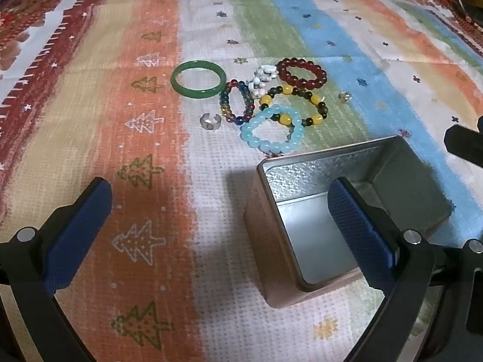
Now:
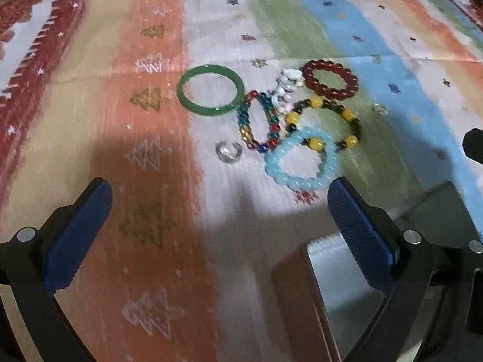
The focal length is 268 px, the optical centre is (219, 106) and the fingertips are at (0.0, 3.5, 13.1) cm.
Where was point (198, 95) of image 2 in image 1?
[187, 83]
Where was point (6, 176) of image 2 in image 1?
[21, 140]
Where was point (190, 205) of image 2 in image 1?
[176, 157]
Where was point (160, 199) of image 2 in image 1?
[152, 153]
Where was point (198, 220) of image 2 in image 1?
[182, 168]
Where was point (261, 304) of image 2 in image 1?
[233, 237]
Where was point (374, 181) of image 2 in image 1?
[337, 150]
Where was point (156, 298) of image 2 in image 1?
[142, 229]
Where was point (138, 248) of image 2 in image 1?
[131, 188]
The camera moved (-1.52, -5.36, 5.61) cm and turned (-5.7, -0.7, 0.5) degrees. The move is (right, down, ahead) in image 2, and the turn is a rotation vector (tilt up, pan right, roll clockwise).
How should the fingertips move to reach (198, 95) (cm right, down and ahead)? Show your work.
Match in image 1: (187, 83)
Lens distortion: small
Corrected for the turn = (187, 83) rotated by (5.7, 0.7, -0.5) degrees = (190, 56)
Disparity in y = 56 − 95 = -39 px
Pixels from centre = 56 − 106 = -50 px
Depth = (focal length × move down − pixels from centre × move ahead) ÷ disparity = (268 × (-5.36) − (-50) × 5.61) ÷ (-39) = (-1436.48 − (-280.5)) ÷ (-39) = -1155.98 ÷ (-39) = 29.6 cm
Right of the camera = (x − centre x) × depth ÷ focal length = (198 − 219) × 29.6 ÷ 268 = -2.3 cm
Down from the camera = (y − centre y) × depth ÷ focal length = (95 − 106) × 29.6 ÷ 268 = -1.2 cm
From the fingertips = (right, down, depth) − fingertips = (-2.3, -1.2, 29.6) − (0.0, 3.5, 13.1) = (-2.3, -4.7, 16.5) cm
Between the fingers? no
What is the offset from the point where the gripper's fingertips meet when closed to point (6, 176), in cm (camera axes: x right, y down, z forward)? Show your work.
Match in image 1: (21, 140)
Lens distortion: too large to triangulate
Depth by eye ≈ 20.0 cm
Right of the camera ≈ -21.5 cm
Down from the camera ≈ 7.1 cm
From the fingertips = (right, down, depth) − fingertips = (-21.5, 7.1, 20.0) − (0.0, 3.5, 13.1) = (-21.5, 3.6, 6.9) cm
Between the fingers? no
